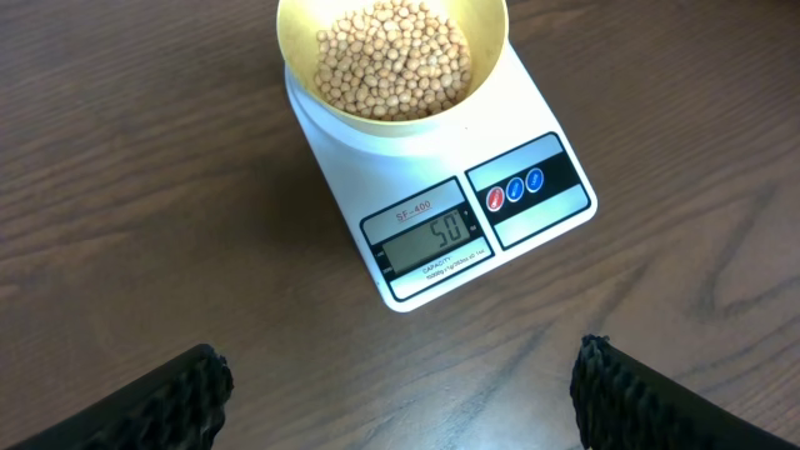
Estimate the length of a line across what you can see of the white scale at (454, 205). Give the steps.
True size ~ 15.0 cm
Edge pixels: (335, 196), (540, 94)
Apparent size = sqrt((540 - 335)**2 + (196 - 94)**2) = 229 px
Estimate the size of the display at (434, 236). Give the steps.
True size ~ 5.2 cm
Edge pixels: (388, 260), (463, 223)
Apparent size = sqrt((463 - 388)**2 + (260 - 223)**2) = 84 px
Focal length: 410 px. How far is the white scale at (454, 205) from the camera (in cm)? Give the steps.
Depth = focal length * true size / apparent size = 410 * 15.0 / 229 = 26.9 cm
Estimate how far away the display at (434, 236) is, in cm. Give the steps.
Depth = focal length * true size / apparent size = 410 * 5.2 / 84 = 25.4 cm
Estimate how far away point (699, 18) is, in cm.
31.4
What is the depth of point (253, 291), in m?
0.26
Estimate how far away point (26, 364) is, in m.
0.24
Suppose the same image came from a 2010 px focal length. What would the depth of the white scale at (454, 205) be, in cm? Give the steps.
Depth = focal length * true size / apparent size = 2010 * 15.0 / 229 = 131.7 cm
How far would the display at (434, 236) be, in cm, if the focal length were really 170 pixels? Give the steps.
Depth = focal length * true size / apparent size = 170 * 5.2 / 84 = 10.5 cm
